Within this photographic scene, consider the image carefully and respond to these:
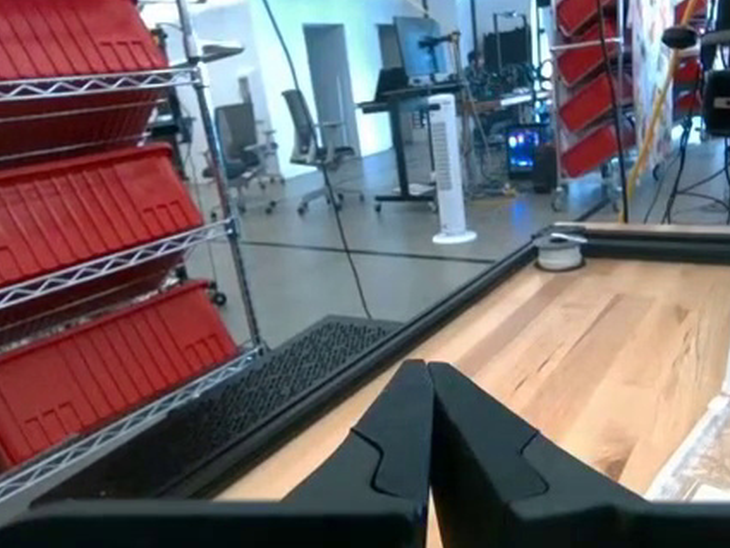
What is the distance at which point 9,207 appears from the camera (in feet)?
3.431

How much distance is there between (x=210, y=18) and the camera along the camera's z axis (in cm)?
504.6

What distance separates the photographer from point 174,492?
0.367m

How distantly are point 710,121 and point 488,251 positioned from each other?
2813 millimetres

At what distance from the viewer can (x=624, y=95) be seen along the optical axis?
3.468 meters

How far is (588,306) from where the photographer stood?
59.6 centimetres

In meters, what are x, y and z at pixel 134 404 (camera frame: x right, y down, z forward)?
(-0.496, 0.282, 1.204)

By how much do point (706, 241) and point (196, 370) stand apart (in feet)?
3.525

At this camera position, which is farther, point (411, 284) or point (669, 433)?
point (411, 284)

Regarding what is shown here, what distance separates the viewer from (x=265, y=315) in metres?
2.954

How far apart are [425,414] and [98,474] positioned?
2.414 ft

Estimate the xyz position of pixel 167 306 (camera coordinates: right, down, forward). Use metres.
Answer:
(-0.469, 0.079, 1.337)

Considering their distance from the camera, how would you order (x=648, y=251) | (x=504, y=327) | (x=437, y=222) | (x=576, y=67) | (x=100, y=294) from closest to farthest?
(x=504, y=327) → (x=648, y=251) → (x=100, y=294) → (x=576, y=67) → (x=437, y=222)

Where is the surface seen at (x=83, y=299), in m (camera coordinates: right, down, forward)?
(-0.598, 0.055, 1.196)

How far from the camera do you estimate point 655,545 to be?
0.112 feet

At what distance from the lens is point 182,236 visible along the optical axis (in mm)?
1235

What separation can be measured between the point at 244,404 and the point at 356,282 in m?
2.262

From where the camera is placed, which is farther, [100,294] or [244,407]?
[100,294]

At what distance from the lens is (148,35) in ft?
3.814

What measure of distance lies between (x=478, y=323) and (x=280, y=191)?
5051 mm

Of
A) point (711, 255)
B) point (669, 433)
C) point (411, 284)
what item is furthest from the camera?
point (411, 284)

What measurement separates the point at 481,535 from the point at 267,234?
4.742 meters

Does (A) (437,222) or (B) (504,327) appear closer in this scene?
(B) (504,327)
